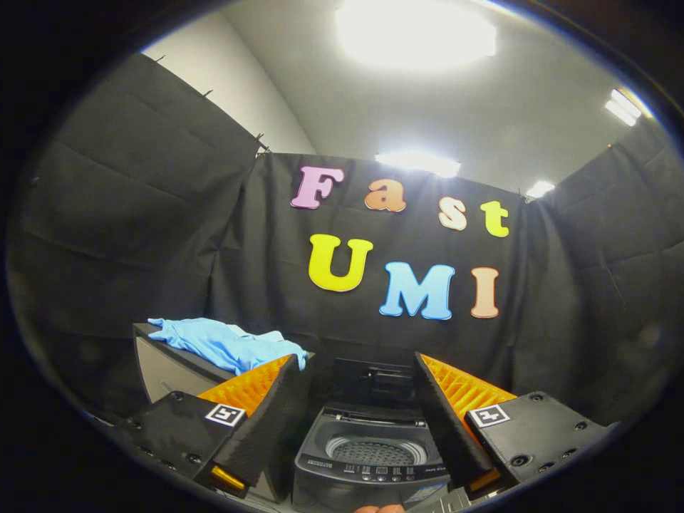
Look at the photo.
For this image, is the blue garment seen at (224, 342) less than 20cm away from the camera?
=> No.
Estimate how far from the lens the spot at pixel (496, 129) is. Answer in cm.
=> It's about 125cm away.
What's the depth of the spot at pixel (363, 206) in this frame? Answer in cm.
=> Somewhere near 122cm.
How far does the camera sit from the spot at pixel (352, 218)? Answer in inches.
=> Roughly 47in.
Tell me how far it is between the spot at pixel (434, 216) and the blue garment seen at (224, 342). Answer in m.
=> Just about 1.14m.
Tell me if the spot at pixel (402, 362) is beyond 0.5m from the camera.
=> Yes.
